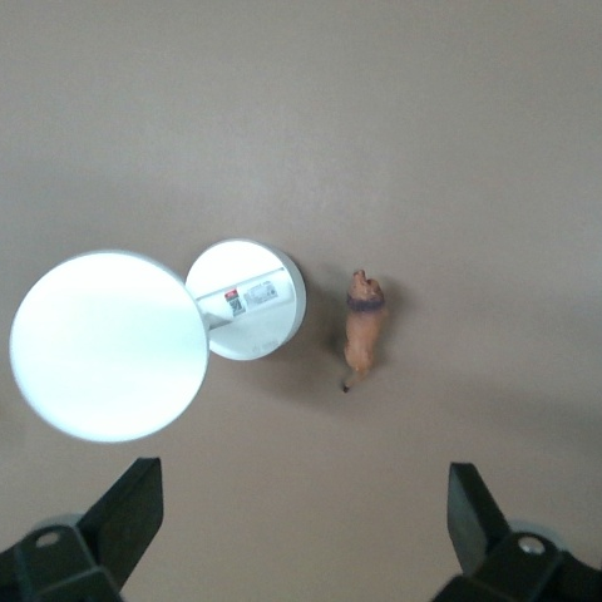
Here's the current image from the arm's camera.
gripper to the white round disc at (108, 341): go left or go right? -> left
wrist view, how much up or down to line the jaws with the white round disc at (108, 341), in centimetres? Leave out the unit. Count down as positive. -> -3.0
How much more forward travel do the fingers need to be level with the white round disc at (108, 341), in centimetres? Leave out the unit. -> 12.9
